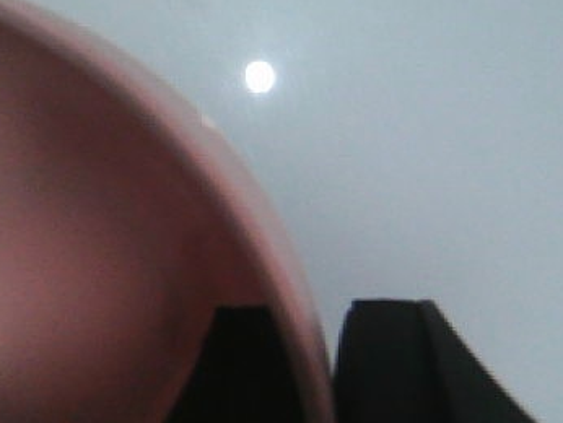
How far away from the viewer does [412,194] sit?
35.0cm

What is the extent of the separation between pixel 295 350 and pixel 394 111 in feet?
0.912

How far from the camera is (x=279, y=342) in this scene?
103 mm

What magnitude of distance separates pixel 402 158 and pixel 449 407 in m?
0.275

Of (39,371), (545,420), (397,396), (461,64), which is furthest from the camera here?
(461,64)

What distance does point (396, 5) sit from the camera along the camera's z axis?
1.279 ft

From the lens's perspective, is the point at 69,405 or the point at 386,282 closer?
the point at 69,405

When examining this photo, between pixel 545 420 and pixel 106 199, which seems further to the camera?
pixel 545 420

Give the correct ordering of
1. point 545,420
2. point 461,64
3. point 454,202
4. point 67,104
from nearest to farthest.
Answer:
point 67,104, point 545,420, point 454,202, point 461,64

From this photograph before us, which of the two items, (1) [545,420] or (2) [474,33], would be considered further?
(2) [474,33]

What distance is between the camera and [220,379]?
0.095 m

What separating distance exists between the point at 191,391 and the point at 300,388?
0.012m

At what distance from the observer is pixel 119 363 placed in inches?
6.06

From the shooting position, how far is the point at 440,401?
8.9 centimetres

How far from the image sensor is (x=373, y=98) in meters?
0.370

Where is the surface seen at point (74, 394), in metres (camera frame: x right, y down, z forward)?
(-0.039, 0.035, 0.158)

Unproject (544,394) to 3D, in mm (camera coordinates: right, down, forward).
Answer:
(103, 71, 318)

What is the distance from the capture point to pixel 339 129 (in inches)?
14.34

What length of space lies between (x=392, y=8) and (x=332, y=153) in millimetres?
86

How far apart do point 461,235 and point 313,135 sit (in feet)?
0.261

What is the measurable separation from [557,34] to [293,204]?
0.507 ft

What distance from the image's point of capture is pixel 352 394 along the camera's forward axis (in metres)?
0.094

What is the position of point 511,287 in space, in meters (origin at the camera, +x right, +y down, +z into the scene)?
(0.095, 0.031, 0.333)
